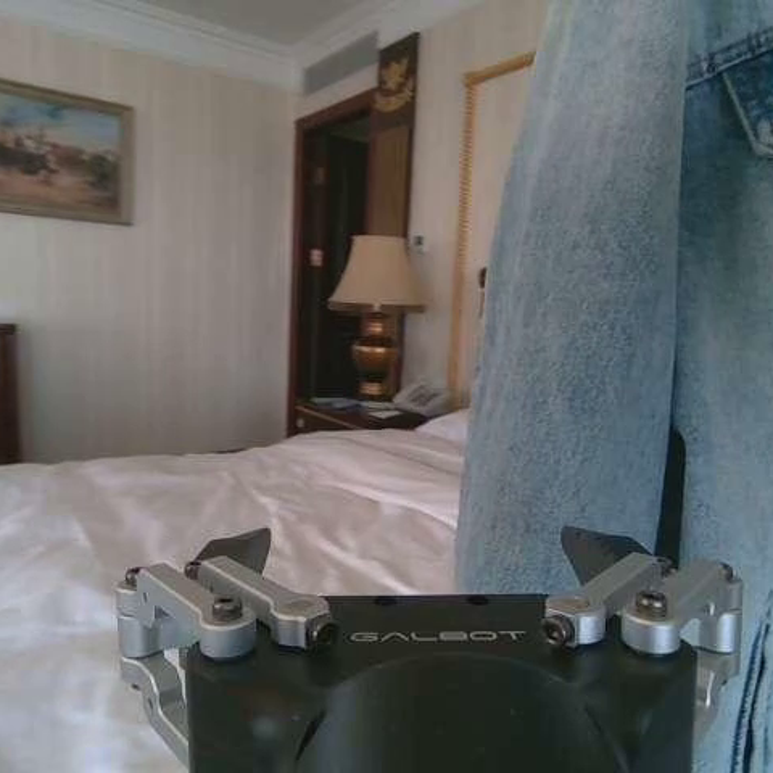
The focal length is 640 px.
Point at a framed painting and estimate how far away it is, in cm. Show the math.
Location: (36, 152)
Opposite edges: (33, 215), (46, 88)
Apparent size = sqrt((46 - 33)**2 + (215 - 88)**2) = 128 px
Physical size ~ 59.7 cm
Distance from the camera = focal length * physical size / apparent size = 640 * 59.7 / 128 = 298.5 cm
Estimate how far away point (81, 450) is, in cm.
333.8
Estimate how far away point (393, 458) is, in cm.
155.4
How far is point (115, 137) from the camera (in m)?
3.193
